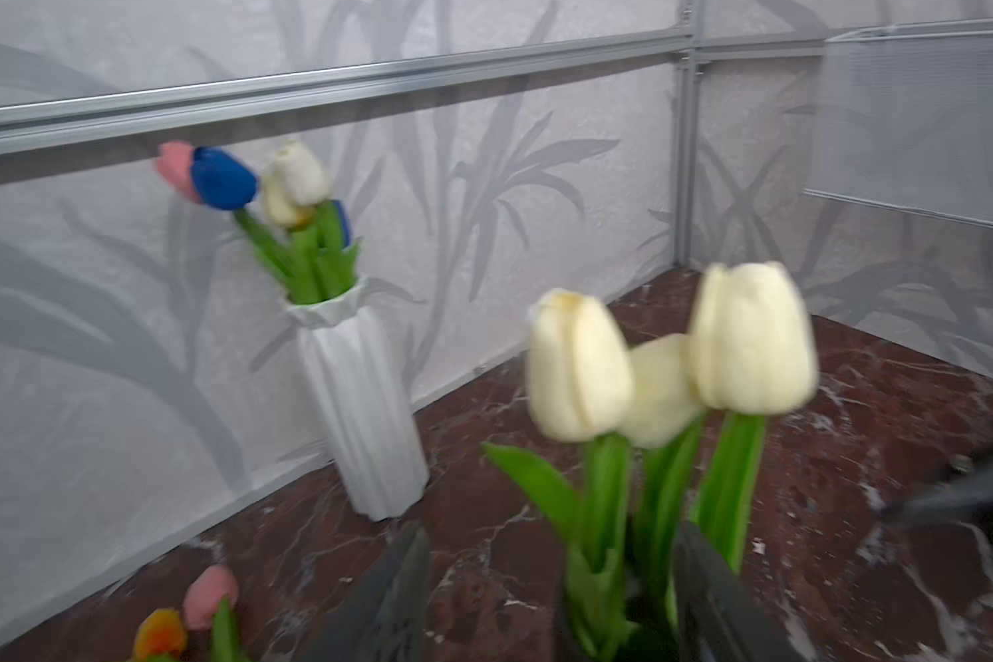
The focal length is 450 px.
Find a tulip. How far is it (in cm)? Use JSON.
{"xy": [580, 380], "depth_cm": 13.2}
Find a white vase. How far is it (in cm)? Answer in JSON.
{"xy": [345, 350], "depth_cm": 38.6}
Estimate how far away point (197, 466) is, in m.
0.499
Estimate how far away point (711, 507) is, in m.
0.166
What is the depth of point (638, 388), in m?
0.152
